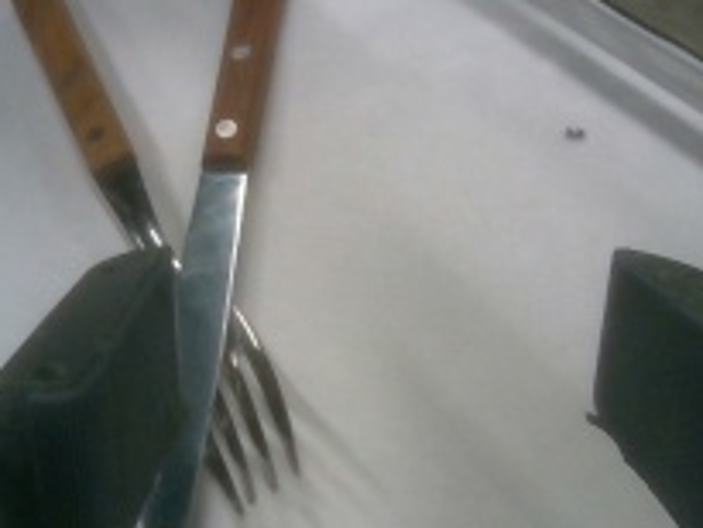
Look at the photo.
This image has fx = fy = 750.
Operator: How far away does the spot at <90, 495> sit from the point where this was shot, in m?
Robot: The camera sees the spot at <90, 495> at a depth of 0.068 meters.
Operator: Say how far the spot at <629, 104> is from the spot at <90, 495>. Give it in m.
Robot: The distance from the spot at <629, 104> to the spot at <90, 495> is 0.166 meters.
Operator: i need the depth for the spot at <636, 245>
Give it in m.
Robot: The distance from the camera to the spot at <636, 245> is 0.174 meters.
Operator: depth from camera for the spot at <697, 73>
Give it in m.
Robot: The z-distance from the camera to the spot at <697, 73> is 0.190 meters.
